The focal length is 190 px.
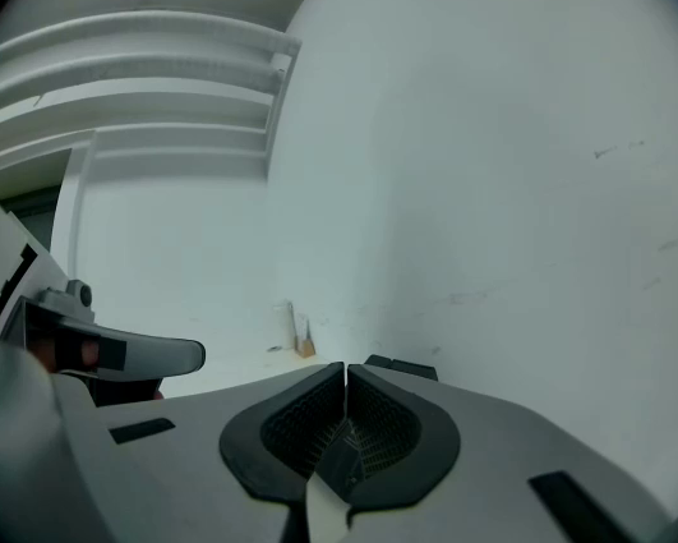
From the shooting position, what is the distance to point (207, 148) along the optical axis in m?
0.760

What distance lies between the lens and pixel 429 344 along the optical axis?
272mm

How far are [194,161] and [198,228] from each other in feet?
1.129

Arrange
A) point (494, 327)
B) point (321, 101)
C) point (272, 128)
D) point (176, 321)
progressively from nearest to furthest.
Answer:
1. point (494, 327)
2. point (321, 101)
3. point (176, 321)
4. point (272, 128)

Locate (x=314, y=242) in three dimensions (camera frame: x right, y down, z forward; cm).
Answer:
(-6.8, -8.2, 53.4)

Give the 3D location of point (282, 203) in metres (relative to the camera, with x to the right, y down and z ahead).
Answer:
(-0.223, -0.266, 0.724)

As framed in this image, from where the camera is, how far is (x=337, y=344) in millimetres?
497

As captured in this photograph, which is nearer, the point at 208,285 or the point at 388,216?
the point at 388,216

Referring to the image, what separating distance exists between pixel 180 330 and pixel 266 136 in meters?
1.035

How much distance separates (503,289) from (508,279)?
1.3 cm

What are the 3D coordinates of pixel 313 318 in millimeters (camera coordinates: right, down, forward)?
(-82, 151, 605)

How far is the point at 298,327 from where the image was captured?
2.369ft

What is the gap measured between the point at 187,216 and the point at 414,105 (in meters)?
0.918

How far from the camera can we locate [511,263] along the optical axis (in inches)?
6.70

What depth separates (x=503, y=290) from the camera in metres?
0.180

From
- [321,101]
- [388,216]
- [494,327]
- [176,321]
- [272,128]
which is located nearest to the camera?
[494,327]

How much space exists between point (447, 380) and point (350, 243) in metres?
0.308

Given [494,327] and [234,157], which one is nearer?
[494,327]

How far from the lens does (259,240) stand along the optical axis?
34.27 inches

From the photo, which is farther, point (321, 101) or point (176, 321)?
point (176, 321)

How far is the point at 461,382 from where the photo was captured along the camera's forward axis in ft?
0.751

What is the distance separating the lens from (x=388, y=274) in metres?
0.327

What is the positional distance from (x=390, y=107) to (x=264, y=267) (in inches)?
31.04
